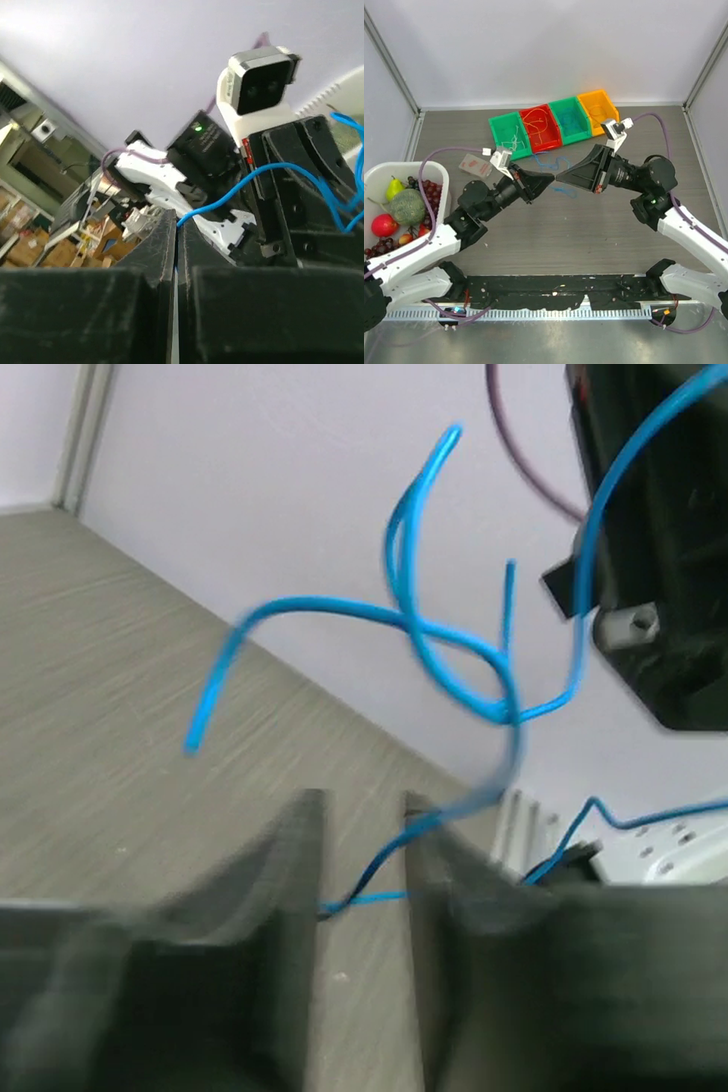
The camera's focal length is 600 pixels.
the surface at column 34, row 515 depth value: 0.741 m.
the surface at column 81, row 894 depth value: 0.408 m.
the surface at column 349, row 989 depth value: 0.453 m.
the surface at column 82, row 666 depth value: 0.580 m.
